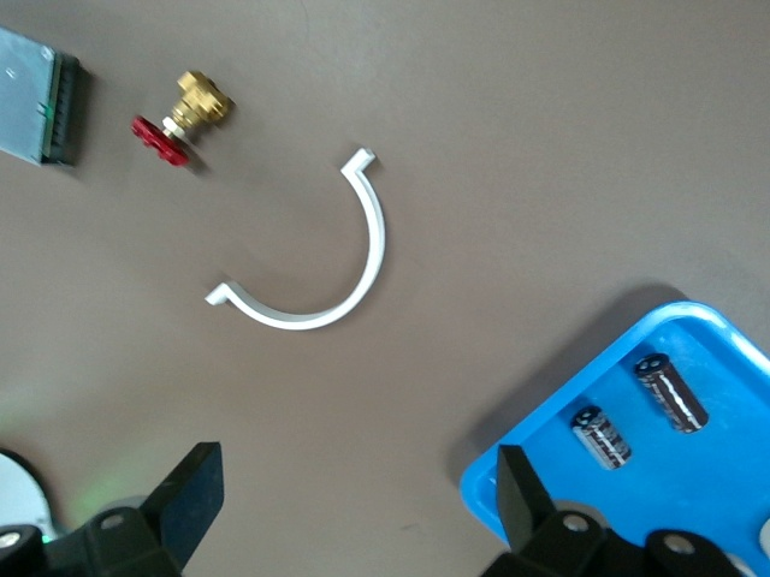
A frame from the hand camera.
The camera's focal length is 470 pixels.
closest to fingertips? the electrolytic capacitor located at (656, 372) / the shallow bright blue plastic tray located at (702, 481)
electrolytic capacitor

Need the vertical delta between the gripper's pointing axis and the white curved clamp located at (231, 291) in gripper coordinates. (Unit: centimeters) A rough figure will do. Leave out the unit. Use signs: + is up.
4

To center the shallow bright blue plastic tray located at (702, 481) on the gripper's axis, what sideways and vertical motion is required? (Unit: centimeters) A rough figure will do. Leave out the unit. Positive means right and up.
29, -12

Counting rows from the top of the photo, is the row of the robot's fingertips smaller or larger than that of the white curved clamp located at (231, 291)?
larger

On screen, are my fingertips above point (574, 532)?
yes

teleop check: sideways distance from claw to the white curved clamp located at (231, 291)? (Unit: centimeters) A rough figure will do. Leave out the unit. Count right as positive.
-13

